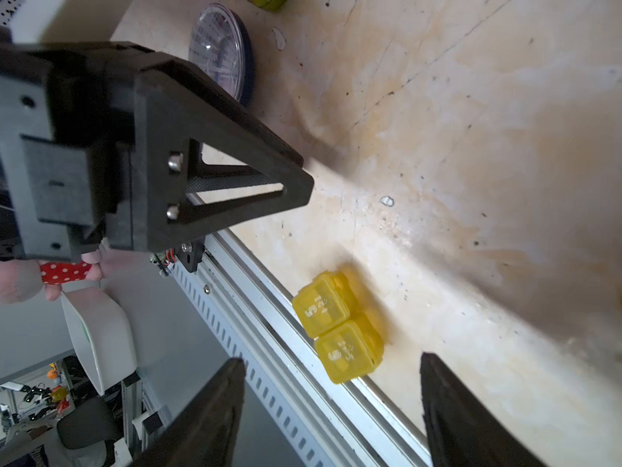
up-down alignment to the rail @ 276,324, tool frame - 8.5 centimetres down
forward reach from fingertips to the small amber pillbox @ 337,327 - 5.3 centimetres
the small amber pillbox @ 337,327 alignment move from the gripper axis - 0.5 centimetres to the right / 3.0 centimetres down
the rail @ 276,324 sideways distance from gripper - 4.7 centimetres to the left
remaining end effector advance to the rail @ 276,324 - 10.9 centimetres
